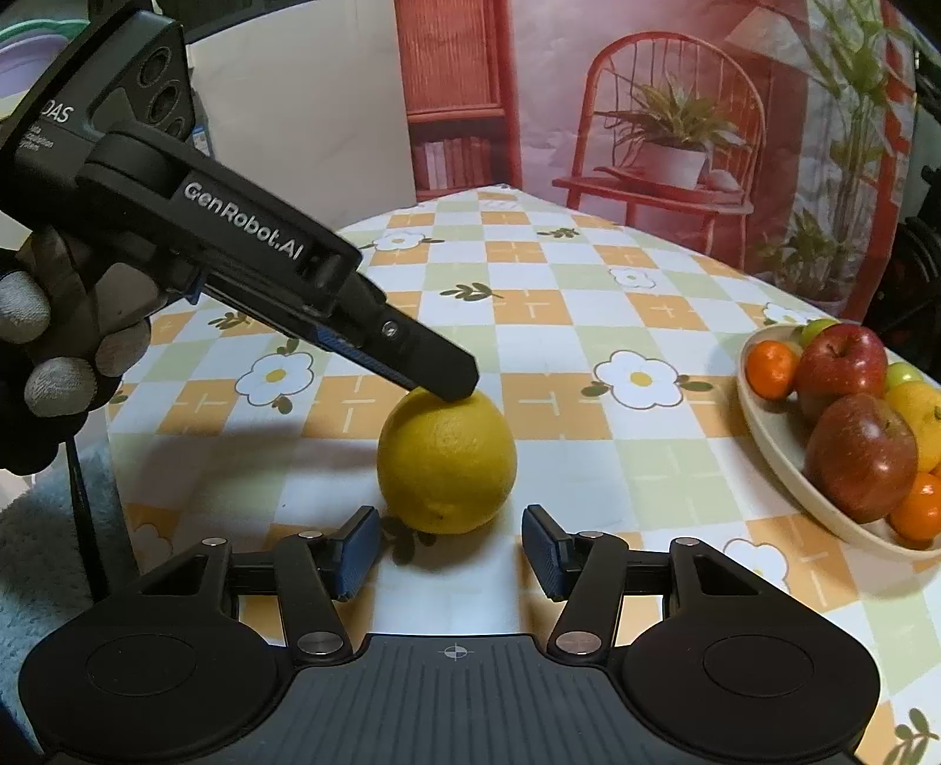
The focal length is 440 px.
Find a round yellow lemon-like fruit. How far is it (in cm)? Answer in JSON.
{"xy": [446, 461], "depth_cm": 13.0}
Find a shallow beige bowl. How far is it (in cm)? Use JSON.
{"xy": [779, 428], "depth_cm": 20.1}
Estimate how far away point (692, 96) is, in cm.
58.6
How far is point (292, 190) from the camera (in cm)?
109.4
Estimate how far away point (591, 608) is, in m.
0.067
